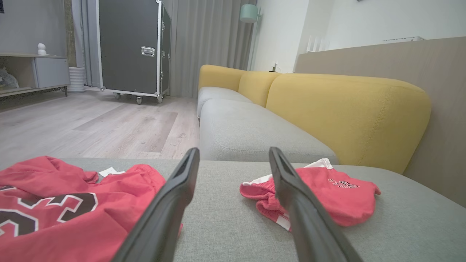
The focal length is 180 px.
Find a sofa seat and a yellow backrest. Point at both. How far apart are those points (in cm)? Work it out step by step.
Sofa seat: pixel (243, 129), depth ≈ 77.9 cm
Yellow backrest: pixel (364, 114), depth ≈ 71.4 cm
Difference in the image plane ≈ 49.6 cm
Depth difference = 77.9 - 71.4 = 6.5 cm
Distance = sqrt(difference in the image plane^2 + depth difference^2) = sqrt(49.6^2 + 6.5^2) = 50.0 cm
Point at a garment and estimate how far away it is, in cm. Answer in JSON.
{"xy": [343, 193], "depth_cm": 32.6}
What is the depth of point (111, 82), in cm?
220.3
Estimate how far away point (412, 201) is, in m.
0.392
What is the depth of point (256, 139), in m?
0.710
